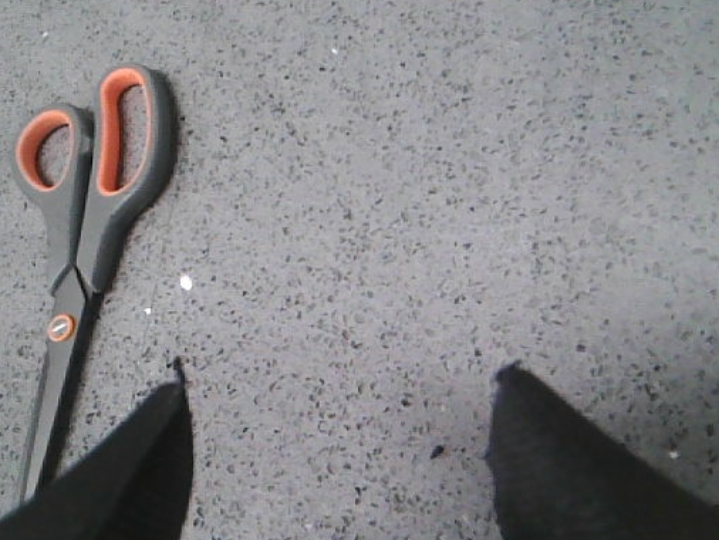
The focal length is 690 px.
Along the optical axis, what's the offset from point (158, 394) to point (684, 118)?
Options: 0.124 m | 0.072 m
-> 0.124 m
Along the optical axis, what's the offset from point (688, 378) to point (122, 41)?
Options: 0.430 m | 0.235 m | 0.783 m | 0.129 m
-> 0.129 m
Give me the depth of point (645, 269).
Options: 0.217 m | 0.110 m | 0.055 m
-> 0.217 m
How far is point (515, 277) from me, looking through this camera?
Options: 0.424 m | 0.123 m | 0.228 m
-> 0.228 m
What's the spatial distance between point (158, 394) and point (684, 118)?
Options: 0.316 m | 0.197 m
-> 0.197 m
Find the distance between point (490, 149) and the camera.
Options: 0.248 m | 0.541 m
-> 0.248 m
